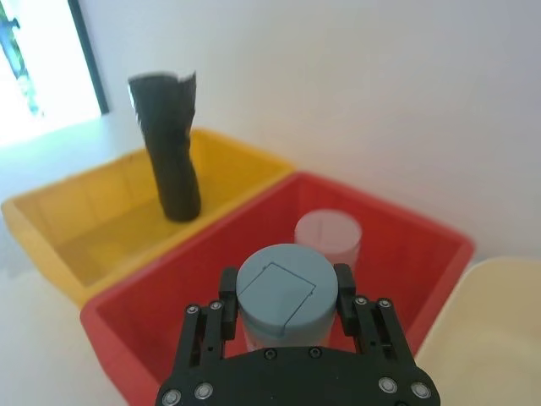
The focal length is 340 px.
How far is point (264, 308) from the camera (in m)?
0.146
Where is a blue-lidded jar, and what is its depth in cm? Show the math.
Position in the image: (284, 293)
Edge pixels: (238, 297), (337, 292)
Size in the image = √((337 − 238)² + (297 − 292)²) = 99 px
Physical size ≈ 4.5 cm
Distance = focal length × physical size / size in the image = 340 × 4.5 / 99 = 15.5 cm
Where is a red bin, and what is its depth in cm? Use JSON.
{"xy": [152, 292], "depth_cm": 24.8}
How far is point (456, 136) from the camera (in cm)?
29.9
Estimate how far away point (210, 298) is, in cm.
30.3
